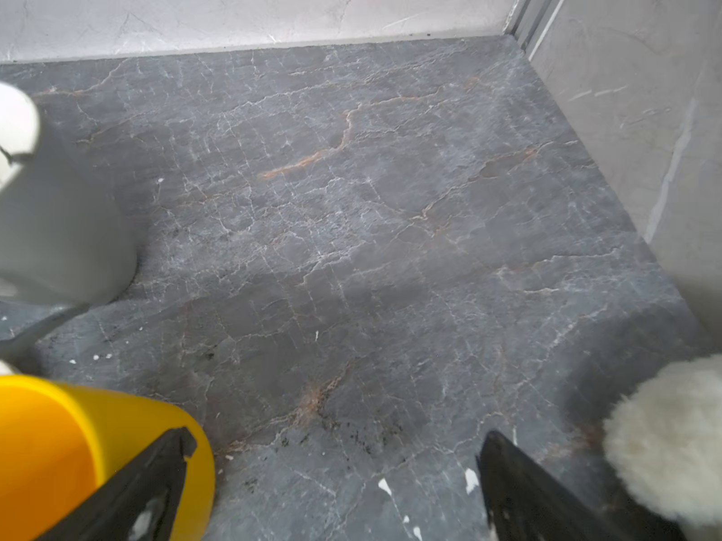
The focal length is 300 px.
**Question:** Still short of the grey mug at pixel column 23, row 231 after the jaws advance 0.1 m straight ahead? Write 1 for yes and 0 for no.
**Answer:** 0

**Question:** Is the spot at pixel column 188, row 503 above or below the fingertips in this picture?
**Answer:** Below.

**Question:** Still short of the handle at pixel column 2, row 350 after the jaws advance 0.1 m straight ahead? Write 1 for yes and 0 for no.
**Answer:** 0

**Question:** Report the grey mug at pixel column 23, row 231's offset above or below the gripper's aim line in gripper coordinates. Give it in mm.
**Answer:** Up: 45 mm.

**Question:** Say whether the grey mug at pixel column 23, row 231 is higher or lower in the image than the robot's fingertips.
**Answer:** Higher.

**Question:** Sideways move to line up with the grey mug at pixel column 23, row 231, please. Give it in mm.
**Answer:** Left: 132 mm.

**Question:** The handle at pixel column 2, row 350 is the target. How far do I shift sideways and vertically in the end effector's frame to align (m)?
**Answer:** Left: 0.204 m, then down: 0.034 m.

